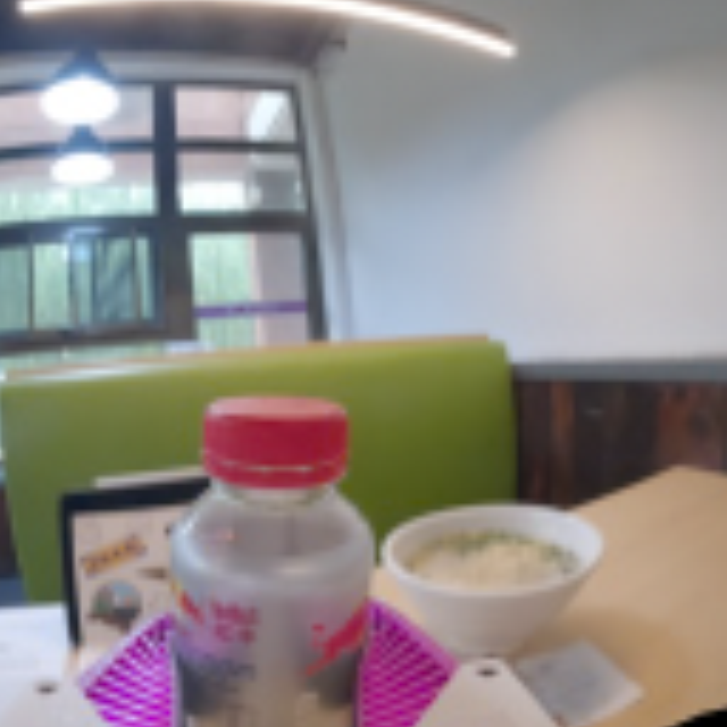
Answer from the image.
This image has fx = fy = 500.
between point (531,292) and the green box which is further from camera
I'd need a view that shows the green box, and this one doesn't.
Is a white bowl visible?
Yes.
Point (178,502) — depth, in m?
0.48 m.
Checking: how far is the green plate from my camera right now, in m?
I can't answer that: there isn't a green plate in the photo.
